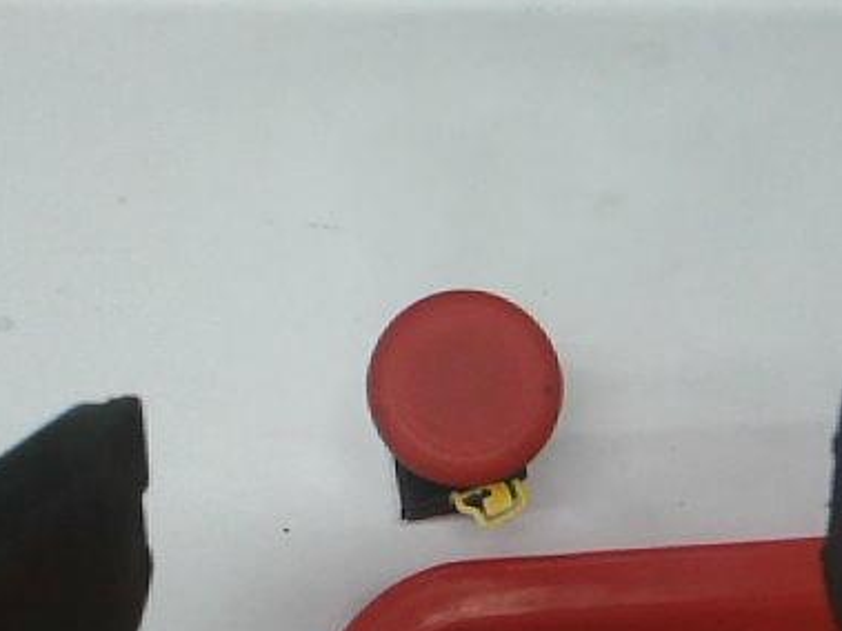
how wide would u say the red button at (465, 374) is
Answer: Looks like 3.8 centimetres.
